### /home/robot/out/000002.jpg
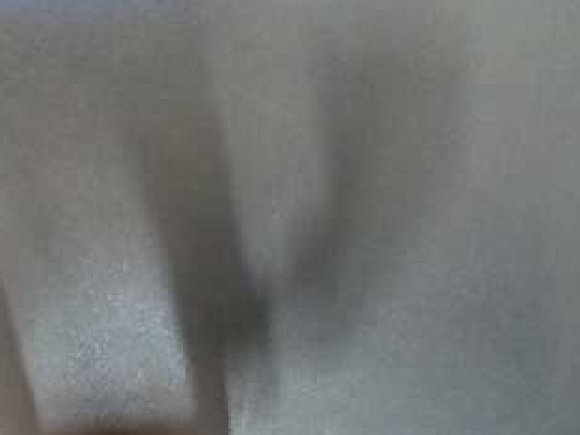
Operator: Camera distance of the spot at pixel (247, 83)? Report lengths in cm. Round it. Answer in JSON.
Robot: {"estimate_cm": 13}
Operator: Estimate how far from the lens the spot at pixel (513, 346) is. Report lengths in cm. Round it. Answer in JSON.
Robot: {"estimate_cm": 17}
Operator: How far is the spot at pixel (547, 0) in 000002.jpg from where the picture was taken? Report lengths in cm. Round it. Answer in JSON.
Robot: {"estimate_cm": 14}
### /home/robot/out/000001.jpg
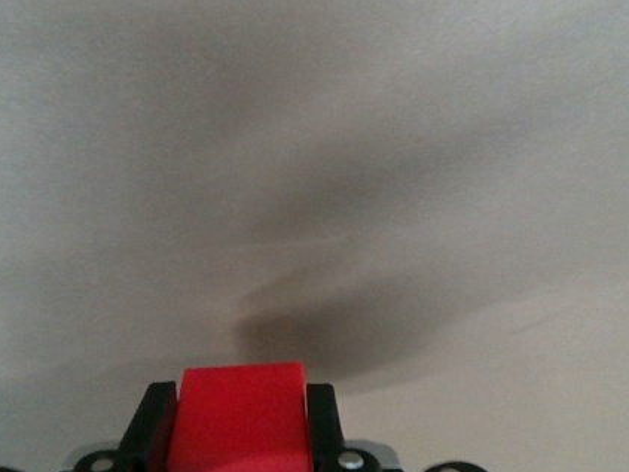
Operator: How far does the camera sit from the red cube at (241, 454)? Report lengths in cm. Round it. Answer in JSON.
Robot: {"estimate_cm": 14}
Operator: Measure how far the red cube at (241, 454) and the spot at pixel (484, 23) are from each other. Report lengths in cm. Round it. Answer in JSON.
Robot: {"estimate_cm": 12}
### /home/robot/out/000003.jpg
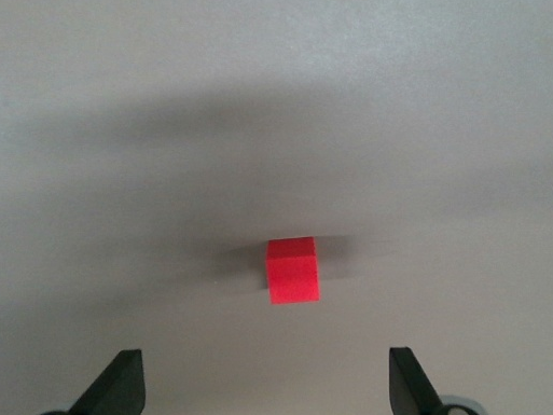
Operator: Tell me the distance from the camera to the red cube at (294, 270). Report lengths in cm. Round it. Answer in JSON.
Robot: {"estimate_cm": 29}
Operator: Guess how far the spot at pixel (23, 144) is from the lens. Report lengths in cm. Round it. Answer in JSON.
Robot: {"estimate_cm": 30}
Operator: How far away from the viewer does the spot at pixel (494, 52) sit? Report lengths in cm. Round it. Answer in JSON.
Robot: {"estimate_cm": 27}
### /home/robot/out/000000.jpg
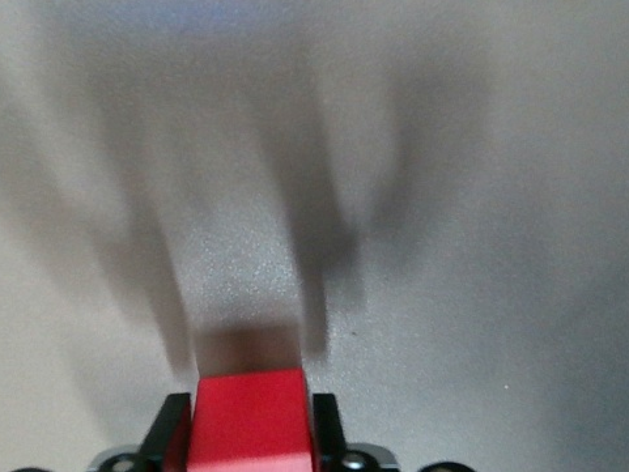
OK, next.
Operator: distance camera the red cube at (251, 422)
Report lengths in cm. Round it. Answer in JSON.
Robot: {"estimate_cm": 15}
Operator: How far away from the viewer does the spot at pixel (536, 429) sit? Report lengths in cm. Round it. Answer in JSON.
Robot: {"estimate_cm": 20}
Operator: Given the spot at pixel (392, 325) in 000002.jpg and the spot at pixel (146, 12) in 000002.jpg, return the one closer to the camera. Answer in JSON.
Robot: {"estimate": "spot at pixel (146, 12) in 000002.jpg"}
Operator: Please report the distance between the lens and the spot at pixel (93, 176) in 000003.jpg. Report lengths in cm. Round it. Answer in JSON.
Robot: {"estimate_cm": 31}
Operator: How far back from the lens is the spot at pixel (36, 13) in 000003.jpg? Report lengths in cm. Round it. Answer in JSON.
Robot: {"estimate_cm": 27}
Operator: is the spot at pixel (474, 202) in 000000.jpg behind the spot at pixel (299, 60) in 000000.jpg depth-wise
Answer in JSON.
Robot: {"estimate": true}
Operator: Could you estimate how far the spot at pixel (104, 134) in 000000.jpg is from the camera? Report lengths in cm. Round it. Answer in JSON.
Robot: {"estimate_cm": 13}
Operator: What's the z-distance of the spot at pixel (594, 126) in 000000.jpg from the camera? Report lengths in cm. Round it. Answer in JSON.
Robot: {"estimate_cm": 14}
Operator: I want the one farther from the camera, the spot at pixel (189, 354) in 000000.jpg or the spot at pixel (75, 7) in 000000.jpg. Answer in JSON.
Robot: {"estimate": "spot at pixel (189, 354) in 000000.jpg"}
